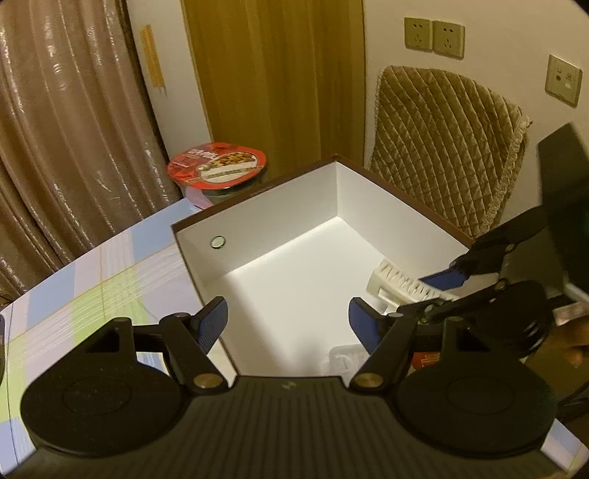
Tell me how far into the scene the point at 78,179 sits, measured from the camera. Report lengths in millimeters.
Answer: That's 1026 mm.
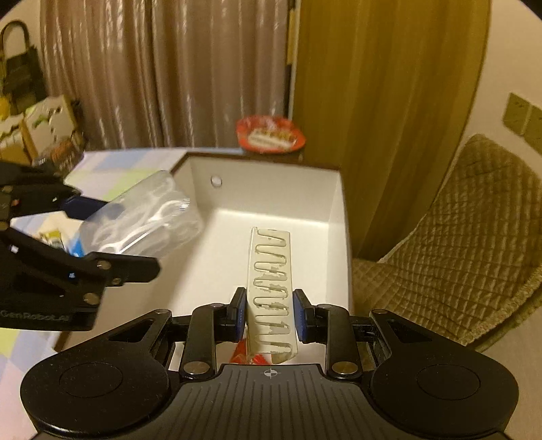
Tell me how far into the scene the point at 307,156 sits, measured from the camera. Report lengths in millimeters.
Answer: That's 647 mm.
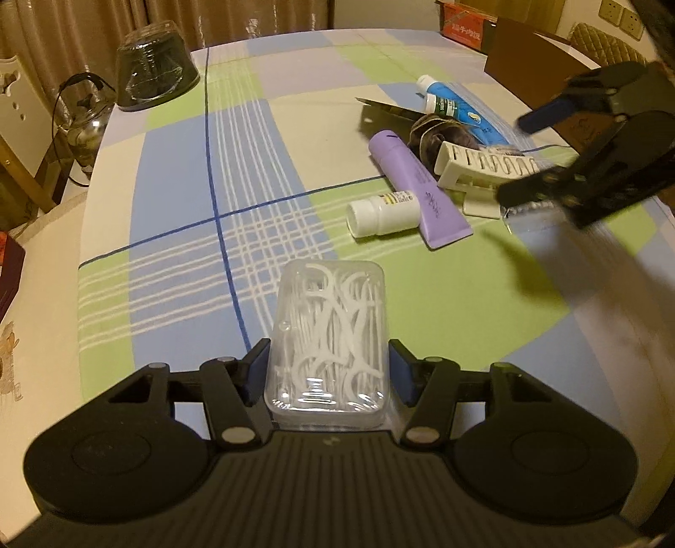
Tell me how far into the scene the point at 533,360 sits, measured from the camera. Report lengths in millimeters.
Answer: That's 164 mm.
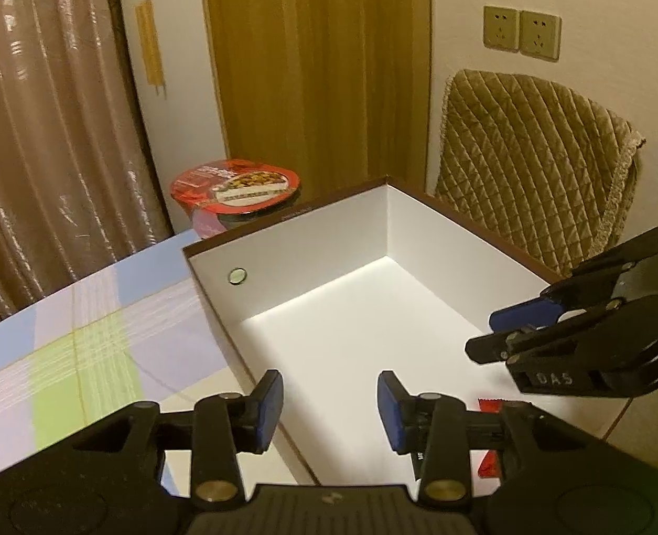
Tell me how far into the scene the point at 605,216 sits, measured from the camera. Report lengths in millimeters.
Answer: That's 515 mm.
